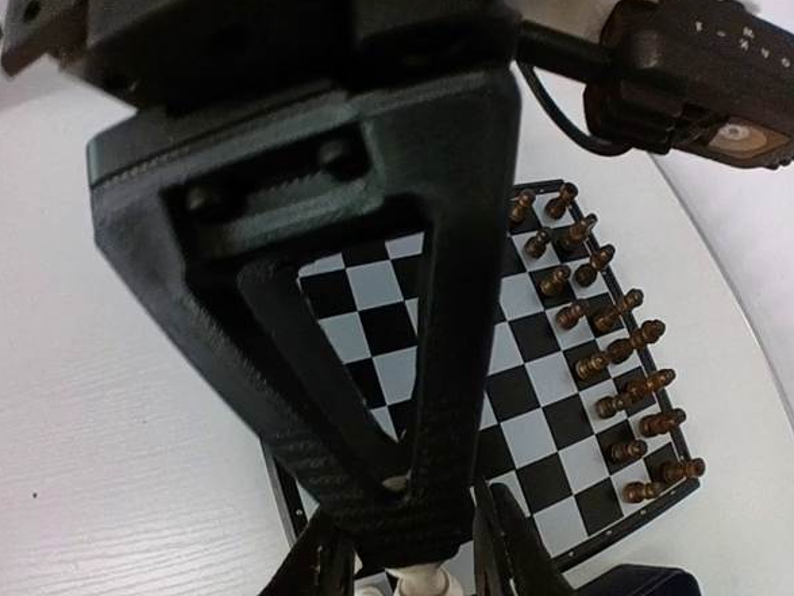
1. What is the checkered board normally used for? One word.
Chess
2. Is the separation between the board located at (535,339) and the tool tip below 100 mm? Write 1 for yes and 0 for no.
0
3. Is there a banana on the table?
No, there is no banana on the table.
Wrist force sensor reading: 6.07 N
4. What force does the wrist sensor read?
6.07 N
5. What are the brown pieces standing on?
The checkered board
